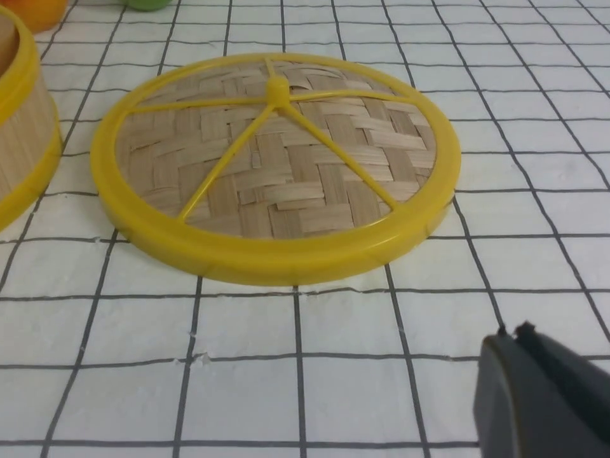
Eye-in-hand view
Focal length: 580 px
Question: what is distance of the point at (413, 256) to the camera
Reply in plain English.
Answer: Along the camera's viewing axis, the point at (413, 256) is 12.0in out.

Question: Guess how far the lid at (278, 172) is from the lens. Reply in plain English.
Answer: The lid at (278, 172) sits 12.2in from the camera.

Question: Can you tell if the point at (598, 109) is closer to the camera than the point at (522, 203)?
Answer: No.

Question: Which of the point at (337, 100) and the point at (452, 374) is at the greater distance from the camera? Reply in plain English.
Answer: Of the point at (337, 100) and the point at (452, 374), the camera is farther from the point at (337, 100).

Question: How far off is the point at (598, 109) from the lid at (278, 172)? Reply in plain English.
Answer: As the crow flies, the lid at (278, 172) to the point at (598, 109) is 9.9in.

